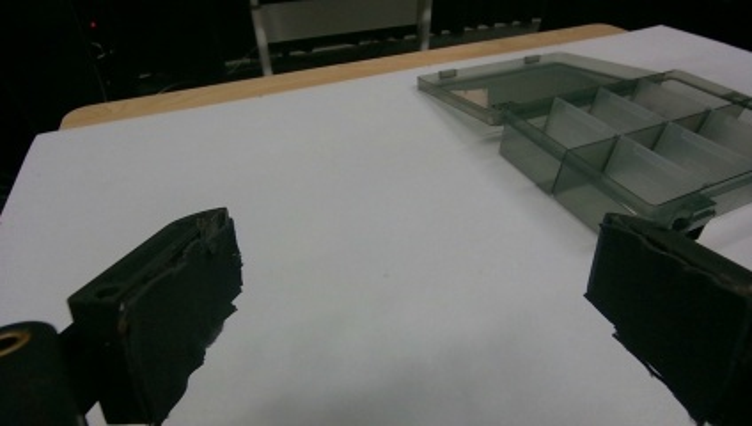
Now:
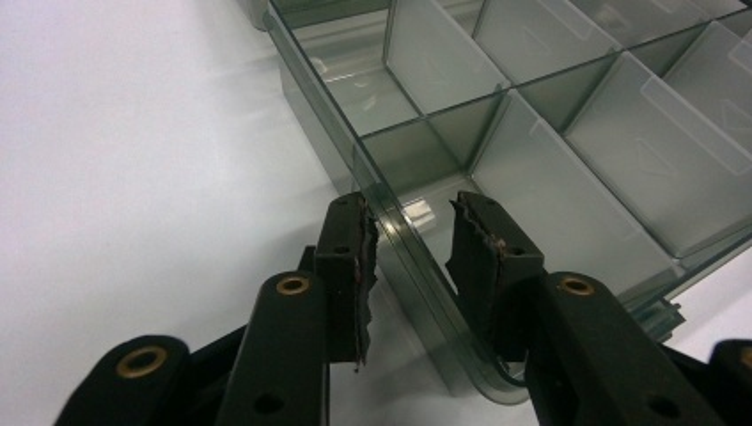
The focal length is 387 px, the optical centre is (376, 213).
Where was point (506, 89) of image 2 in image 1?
[619, 135]
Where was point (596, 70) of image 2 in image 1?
[658, 129]
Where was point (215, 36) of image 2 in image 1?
[454, 131]
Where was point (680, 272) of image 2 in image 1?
[708, 186]
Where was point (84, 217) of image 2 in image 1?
[433, 196]
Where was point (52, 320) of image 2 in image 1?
[439, 227]
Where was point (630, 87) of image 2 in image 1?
[676, 136]
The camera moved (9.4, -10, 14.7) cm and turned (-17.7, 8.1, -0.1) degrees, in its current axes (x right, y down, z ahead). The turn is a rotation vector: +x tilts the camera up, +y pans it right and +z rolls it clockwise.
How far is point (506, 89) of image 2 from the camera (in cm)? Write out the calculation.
In image 1: (619, 135)
Lens distortion: small
Corrected for the turn = (619, 135) rotated by (17.7, -8.1, 0.1) degrees = (571, 10)
Disparity in y = 10 - 89 = -79 px
Pixels from centre = 10 - 213 = -203 px
Depth = (focal length * move down - pixels from centre * move ahead) / disparity = (387 * (-10) - (-203) * 14.7) / (-79) = (-3870 - (-2984.1)) / (-79) = -885.9 / (-79) = 11.2 cm
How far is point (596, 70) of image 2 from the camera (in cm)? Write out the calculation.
In image 1: (658, 129)
Lens distortion: small
Corrected for the turn = (658, 129) rotated by (17.7, -8.1, 0.1) degrees = (609, 6)
Disparity in y = 6 - 70 = -64 px
Pixels from centre = 6 - 213 = -207 px
Depth = (focal length * move down - pixels from centre * move ahead) / disparity = (387 * (-10) - (-207) * 14.7) / (-64) = (-3870 - (-3042.9)) / (-64) = -827.1 / (-64) = 12.9 cm
